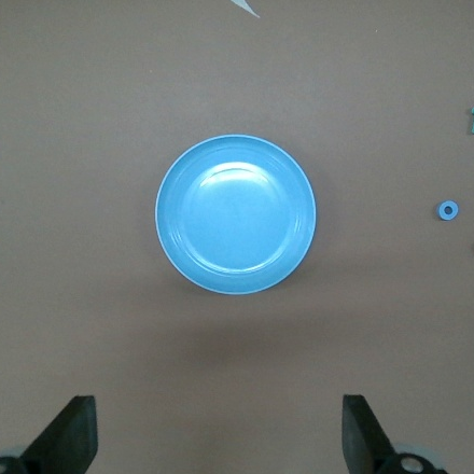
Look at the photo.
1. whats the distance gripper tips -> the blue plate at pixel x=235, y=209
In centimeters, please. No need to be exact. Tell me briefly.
38 centimeters.
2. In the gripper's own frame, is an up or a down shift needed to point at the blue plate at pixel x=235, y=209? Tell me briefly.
Move the gripper up.
